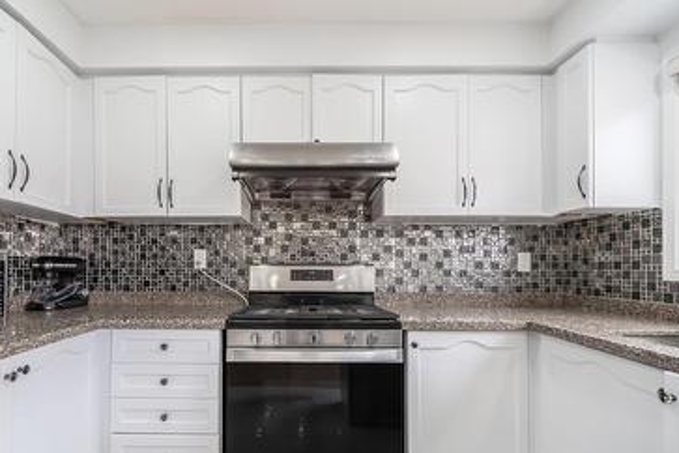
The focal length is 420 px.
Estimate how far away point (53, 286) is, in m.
2.20
